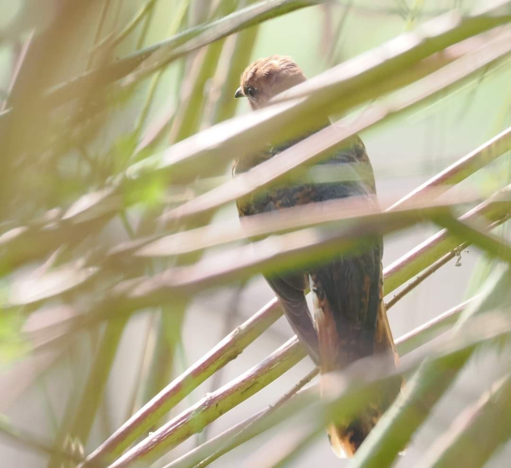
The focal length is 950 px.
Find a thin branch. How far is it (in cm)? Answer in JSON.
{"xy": [189, 381], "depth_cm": 48.5}
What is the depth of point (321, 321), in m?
0.598
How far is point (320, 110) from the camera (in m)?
0.341
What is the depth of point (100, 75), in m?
0.353
